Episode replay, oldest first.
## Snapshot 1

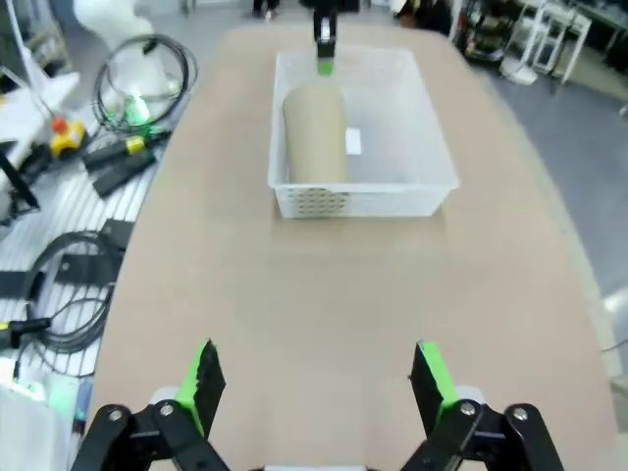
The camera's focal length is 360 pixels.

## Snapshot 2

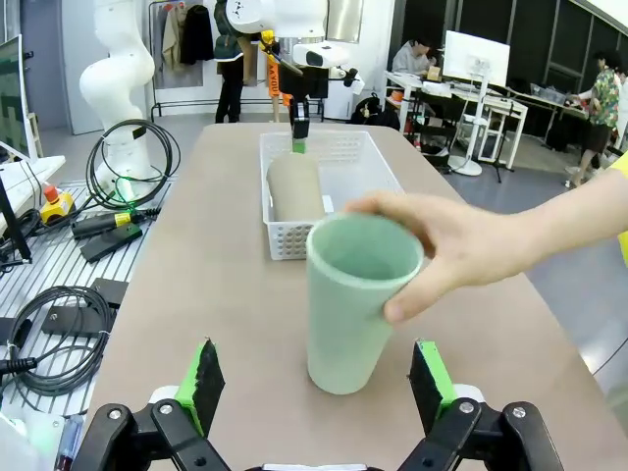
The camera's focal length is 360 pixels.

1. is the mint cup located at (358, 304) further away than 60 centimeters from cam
no
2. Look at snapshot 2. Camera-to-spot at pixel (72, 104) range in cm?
317.7 centimeters
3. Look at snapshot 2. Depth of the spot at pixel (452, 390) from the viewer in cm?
9.8 centimeters
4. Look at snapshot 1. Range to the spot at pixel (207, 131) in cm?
53.9 centimeters
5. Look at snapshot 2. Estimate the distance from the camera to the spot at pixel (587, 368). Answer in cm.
35.2 centimeters
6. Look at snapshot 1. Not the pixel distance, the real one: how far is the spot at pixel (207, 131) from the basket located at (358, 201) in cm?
29.4 centimeters
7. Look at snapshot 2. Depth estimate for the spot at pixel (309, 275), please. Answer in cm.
26.1 centimeters
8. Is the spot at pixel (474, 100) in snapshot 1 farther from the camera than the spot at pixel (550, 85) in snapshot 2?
no
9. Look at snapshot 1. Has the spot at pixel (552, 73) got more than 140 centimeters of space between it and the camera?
yes
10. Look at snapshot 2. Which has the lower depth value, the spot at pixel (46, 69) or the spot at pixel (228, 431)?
the spot at pixel (228, 431)
